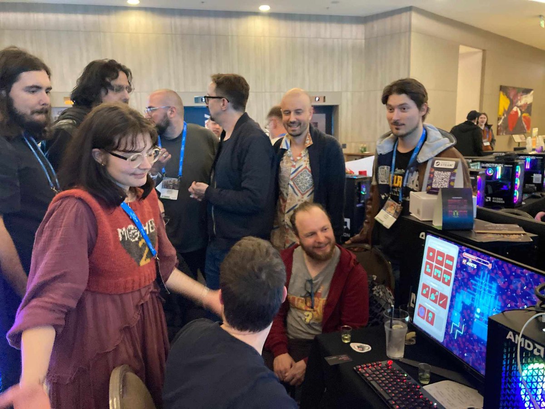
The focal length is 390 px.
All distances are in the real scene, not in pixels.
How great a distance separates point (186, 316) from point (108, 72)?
4.60ft

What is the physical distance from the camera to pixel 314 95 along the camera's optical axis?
752 centimetres

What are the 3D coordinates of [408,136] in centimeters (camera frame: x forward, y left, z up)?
(218, -76, 38)

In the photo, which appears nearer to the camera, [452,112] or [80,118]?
[80,118]

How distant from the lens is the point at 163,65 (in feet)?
21.8

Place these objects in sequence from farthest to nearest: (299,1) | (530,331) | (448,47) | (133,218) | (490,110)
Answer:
(490,110) → (448,47) → (299,1) → (133,218) → (530,331)

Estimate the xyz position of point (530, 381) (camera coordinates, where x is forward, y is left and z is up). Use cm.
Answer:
(72, -48, -33)

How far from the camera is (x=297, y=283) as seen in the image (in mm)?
1844

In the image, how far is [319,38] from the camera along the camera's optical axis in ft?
24.4

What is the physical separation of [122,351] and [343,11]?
24.2ft

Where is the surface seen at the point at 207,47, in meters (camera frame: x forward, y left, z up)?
(6.85, 1.13, 2.75)

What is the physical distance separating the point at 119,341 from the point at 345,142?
287 inches

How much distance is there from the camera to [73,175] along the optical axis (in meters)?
1.15

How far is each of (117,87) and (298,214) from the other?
1228mm

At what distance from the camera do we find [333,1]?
21.1 feet

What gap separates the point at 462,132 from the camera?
6.40 m

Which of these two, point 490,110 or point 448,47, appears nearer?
point 448,47

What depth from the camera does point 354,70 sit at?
7.75 meters

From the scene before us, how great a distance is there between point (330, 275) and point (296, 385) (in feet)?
1.65

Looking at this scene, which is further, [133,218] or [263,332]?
[133,218]

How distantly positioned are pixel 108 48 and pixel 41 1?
1.07 m

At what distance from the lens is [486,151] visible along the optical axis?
6.38 meters

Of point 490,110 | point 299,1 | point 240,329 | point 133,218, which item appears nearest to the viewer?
point 240,329
